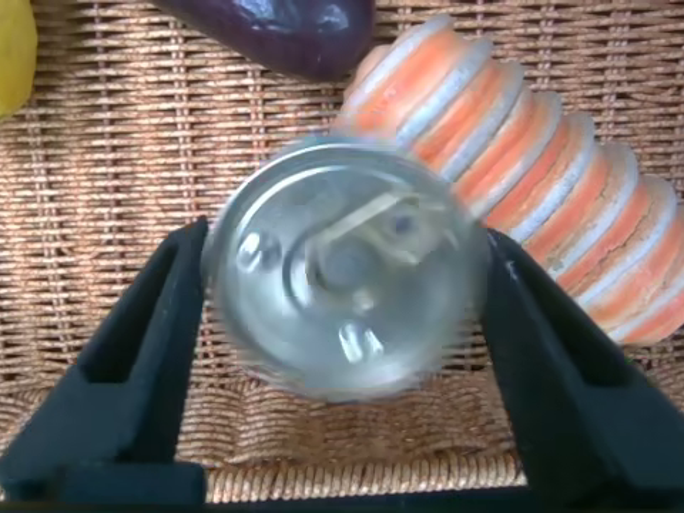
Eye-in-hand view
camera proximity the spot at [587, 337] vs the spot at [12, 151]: The spot at [587, 337].
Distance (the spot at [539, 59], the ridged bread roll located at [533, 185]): 0.066 m.
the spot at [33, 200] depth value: 0.174 m.
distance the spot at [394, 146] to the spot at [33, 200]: 0.142 m.
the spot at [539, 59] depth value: 0.186 m.
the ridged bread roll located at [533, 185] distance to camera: 0.151 m.
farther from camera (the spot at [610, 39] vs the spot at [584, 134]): The spot at [610, 39].
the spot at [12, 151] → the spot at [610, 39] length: 0.237 m.
